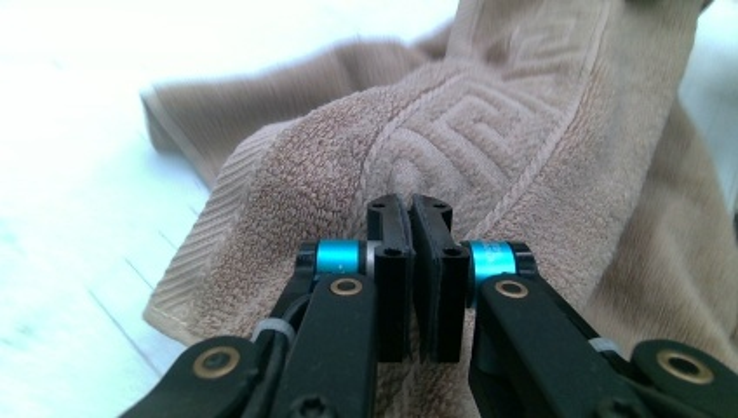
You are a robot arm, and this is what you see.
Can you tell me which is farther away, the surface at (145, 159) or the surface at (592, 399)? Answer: the surface at (145, 159)
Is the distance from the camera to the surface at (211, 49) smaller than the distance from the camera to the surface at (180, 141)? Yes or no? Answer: no
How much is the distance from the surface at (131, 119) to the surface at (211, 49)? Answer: 0.085 m
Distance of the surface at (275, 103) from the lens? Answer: 0.227 m
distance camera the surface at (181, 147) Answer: 0.216 m
